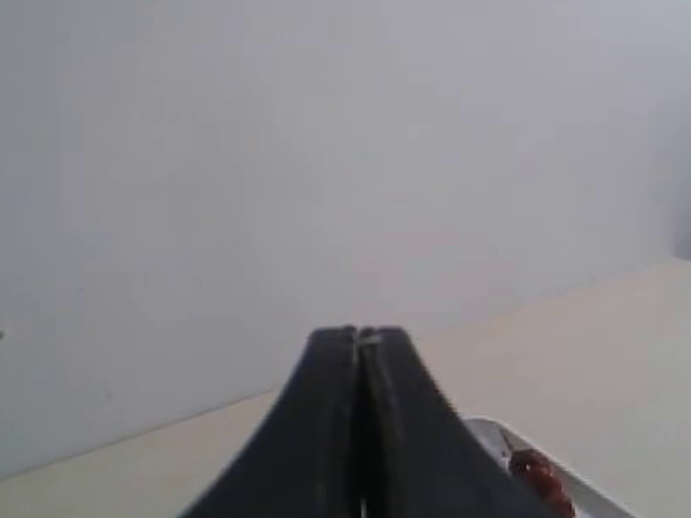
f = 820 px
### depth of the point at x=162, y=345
71.7 centimetres

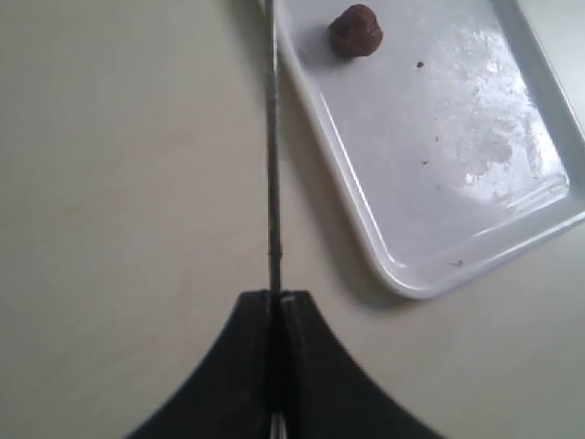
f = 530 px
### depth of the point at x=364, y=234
27.5 centimetres

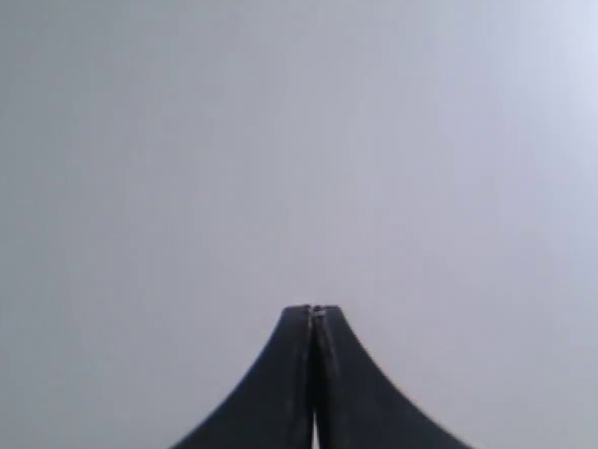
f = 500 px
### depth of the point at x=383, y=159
40.7 centimetres

